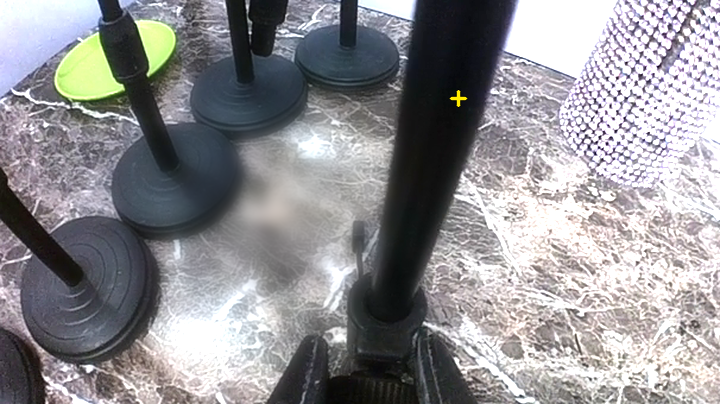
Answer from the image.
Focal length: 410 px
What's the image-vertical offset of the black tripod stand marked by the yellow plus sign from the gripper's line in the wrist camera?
7.4 cm up

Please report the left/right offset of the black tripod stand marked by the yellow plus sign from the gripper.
0.9 cm to the right

